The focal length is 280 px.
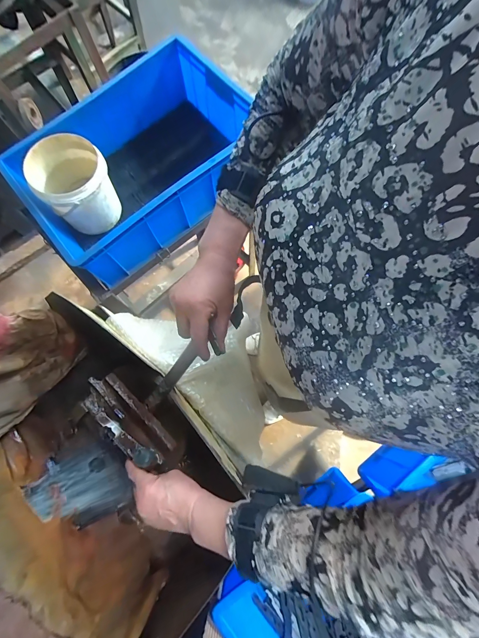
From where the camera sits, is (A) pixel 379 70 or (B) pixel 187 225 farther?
(B) pixel 187 225

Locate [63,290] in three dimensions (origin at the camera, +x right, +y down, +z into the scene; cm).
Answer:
(-87.8, -13.9, 137.4)

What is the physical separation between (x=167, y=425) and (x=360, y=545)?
34.8cm

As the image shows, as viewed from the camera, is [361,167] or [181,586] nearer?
[361,167]

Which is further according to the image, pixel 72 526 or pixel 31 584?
pixel 72 526

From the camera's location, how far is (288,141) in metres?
0.341

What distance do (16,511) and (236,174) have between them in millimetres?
504

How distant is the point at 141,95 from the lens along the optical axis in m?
0.742

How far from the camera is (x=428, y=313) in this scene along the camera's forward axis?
158 millimetres

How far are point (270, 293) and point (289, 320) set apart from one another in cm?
3.1

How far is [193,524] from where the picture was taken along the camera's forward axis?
0.333 m

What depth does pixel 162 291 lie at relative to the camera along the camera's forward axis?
3.813 ft

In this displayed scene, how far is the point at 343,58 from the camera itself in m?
0.240

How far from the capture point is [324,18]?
9.43 inches

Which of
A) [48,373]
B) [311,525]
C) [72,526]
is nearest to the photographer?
[311,525]

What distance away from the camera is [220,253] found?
0.354m

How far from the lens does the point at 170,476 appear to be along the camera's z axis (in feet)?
1.234

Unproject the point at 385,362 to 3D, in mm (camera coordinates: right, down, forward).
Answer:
(88, 27, 174)

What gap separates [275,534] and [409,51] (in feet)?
1.238

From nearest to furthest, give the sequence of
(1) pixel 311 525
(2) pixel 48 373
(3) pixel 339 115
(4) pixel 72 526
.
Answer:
(3) pixel 339 115 → (1) pixel 311 525 → (4) pixel 72 526 → (2) pixel 48 373

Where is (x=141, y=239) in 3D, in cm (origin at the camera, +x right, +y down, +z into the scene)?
(-22.4, -17.6, 63.8)

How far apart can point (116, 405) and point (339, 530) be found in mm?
336

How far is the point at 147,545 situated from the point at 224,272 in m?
0.522
